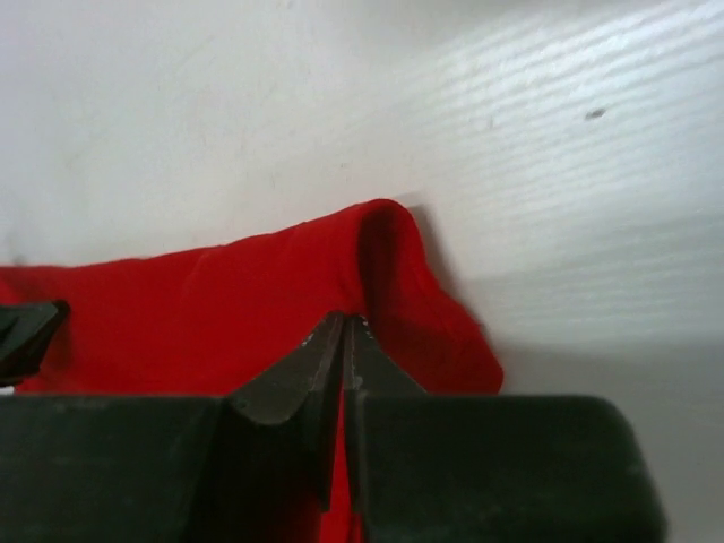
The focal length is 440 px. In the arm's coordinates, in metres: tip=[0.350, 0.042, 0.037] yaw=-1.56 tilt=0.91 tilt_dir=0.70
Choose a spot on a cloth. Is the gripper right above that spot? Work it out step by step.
Cloth: pixel (225, 304)
Spot straight below the gripper: (372, 316)
Gap right in the picture ≈ -0.088 m
Gap up in the picture ≈ -0.012 m (measured parallel to the ground, though from here the point appears above the landing spot)
Picture right, in the arm's axes = (cos(yaw), sin(yaw)) = (cos(-1.56), sin(-1.56)) = (0.011, -1.000)
Picture up, in the arm's axes = (-sin(yaw), cos(yaw)) = (1.000, 0.011)
Move = gap right × picture right + gap up × picture up = -0.088 × (0.011, -1.000) + (-0.012) × (1.000, 0.011) = (-0.013, 0.088) m
New position = tip + move = (0.350, 0.042) + (-0.013, 0.088) = (0.337, 0.130) m
Distance to move = √((-0.013)² + 0.088²) = 0.089 m
Lined up (within 0.02 m)? 0.089 ≥ 0.02, so no
